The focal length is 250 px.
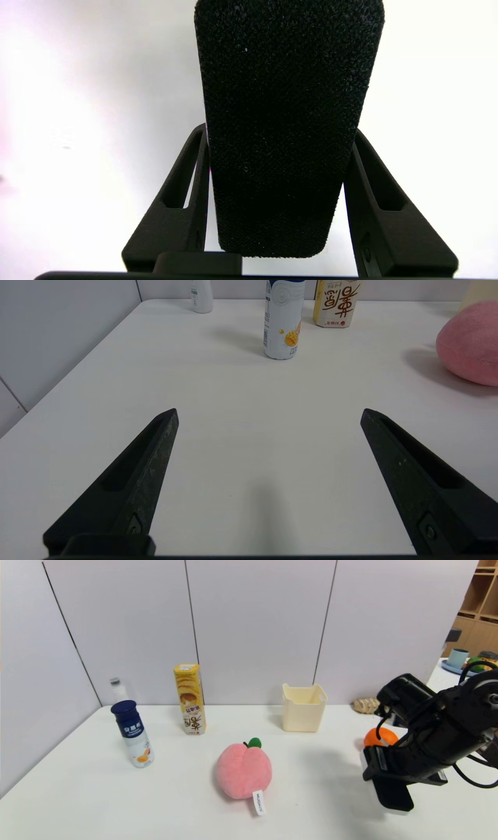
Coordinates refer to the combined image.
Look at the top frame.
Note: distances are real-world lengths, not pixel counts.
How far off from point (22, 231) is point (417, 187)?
0.367 metres

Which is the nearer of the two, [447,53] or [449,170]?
[447,53]

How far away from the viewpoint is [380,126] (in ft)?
0.566

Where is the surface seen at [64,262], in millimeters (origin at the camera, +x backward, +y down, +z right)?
(-266, 130, -198)

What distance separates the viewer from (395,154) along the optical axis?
179 millimetres

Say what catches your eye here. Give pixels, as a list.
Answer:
- whiteboard eraser (285, 128)

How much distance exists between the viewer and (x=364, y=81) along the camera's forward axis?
0.261ft

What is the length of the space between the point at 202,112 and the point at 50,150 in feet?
0.457

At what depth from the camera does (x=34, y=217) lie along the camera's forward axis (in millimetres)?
244

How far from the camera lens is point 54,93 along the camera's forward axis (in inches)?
7.49

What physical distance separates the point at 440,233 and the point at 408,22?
16.3 centimetres

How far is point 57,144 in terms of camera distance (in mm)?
208

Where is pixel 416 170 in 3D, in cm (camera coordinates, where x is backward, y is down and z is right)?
(-18.1, 2.1, 11.9)

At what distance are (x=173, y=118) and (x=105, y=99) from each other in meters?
0.052

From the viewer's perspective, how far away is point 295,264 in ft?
0.758

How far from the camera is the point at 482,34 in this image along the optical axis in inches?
5.72

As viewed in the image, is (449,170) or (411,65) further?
(449,170)

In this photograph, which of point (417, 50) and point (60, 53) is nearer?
point (417, 50)
